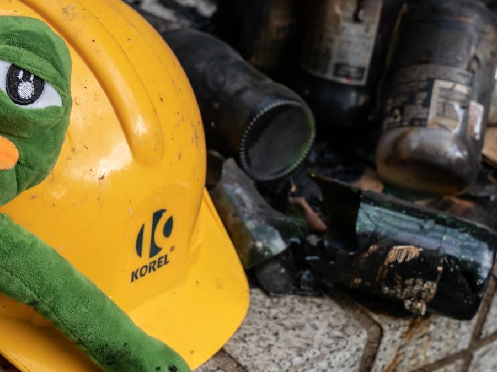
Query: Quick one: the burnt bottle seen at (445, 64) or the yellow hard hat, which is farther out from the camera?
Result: burnt bottle
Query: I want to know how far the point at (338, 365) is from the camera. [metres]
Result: 1.047
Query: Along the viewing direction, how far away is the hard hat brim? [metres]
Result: 1.009
